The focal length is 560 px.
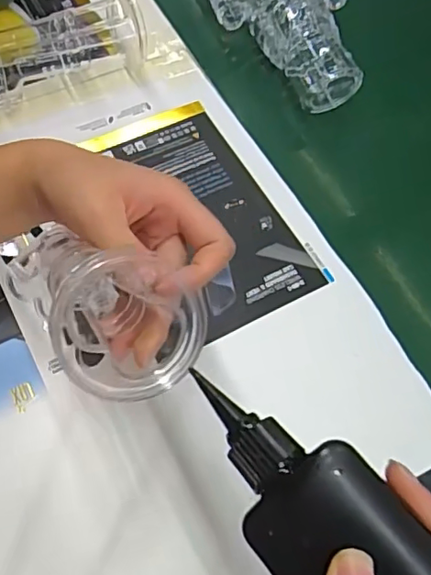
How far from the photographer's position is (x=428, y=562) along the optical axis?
0.21 meters

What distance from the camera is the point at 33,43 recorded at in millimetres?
433

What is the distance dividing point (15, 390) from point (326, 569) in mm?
232

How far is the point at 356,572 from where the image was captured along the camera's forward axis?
0.20 metres

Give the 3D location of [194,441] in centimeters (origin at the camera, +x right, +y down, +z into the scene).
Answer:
(-1.6, 9.5, 35.4)

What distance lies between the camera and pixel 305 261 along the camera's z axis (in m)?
0.44

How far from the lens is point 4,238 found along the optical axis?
337mm

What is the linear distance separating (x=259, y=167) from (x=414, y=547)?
1.059 feet

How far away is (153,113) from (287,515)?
36.0cm

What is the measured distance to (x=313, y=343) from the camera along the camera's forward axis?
0.42 metres

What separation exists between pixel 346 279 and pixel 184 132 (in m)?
0.18

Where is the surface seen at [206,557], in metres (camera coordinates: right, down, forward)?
(-0.009, 0.158, 0.339)

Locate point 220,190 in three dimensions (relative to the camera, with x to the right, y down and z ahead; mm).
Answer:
(0, -80, 454)

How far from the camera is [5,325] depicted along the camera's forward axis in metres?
0.38

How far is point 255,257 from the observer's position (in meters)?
0.43

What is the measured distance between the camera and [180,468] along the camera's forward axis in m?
0.35
